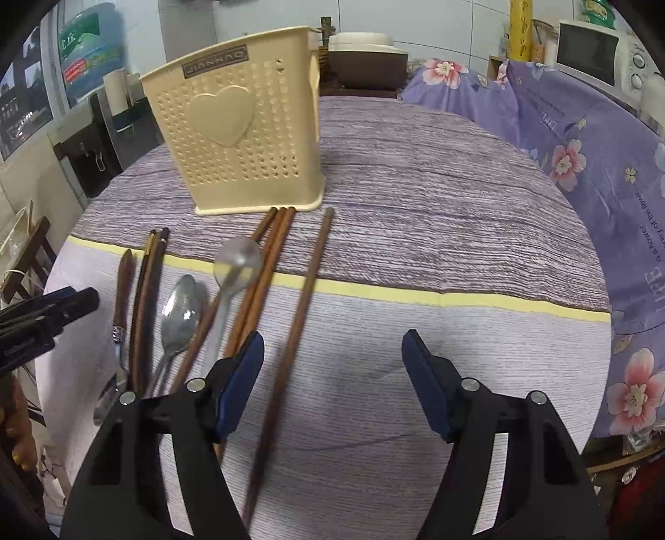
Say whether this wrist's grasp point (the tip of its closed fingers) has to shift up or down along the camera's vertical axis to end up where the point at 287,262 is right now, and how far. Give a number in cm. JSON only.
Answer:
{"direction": "up", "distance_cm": 4.1}

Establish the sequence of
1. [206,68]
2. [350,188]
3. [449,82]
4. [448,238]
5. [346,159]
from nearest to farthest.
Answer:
[206,68], [448,238], [350,188], [346,159], [449,82]

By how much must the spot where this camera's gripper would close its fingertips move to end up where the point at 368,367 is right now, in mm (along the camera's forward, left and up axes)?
(2, -18, -18)

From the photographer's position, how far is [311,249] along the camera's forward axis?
19.2cm

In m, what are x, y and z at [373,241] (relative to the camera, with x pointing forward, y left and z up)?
(0.194, -0.031, 0.021)

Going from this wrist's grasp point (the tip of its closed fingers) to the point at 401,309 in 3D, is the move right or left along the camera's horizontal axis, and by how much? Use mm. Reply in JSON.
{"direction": "right", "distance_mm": 42}

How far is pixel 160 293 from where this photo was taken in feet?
0.563

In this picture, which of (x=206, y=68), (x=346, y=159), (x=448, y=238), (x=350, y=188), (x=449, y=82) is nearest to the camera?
(x=206, y=68)

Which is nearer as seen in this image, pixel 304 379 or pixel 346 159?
pixel 304 379

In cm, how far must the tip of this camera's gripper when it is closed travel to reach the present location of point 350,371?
2.1

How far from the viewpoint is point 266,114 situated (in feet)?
0.500

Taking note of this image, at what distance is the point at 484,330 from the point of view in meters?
0.136

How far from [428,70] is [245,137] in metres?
0.707

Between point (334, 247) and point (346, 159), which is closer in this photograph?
point (334, 247)

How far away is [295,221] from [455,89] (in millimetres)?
677

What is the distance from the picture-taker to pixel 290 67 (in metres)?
0.124

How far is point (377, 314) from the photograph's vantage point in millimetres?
153

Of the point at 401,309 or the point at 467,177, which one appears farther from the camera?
the point at 467,177

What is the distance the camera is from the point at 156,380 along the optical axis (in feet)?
0.405

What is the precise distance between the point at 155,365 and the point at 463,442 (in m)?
0.177

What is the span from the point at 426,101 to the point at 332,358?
0.732 m

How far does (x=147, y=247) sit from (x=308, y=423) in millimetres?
216

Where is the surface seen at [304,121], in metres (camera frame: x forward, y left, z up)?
(0.160, 0.020, 0.105)

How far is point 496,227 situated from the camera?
0.193 m

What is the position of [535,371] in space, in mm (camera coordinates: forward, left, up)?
(112, -127, -64)

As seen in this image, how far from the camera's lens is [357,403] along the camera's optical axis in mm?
118

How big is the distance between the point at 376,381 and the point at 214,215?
0.208m
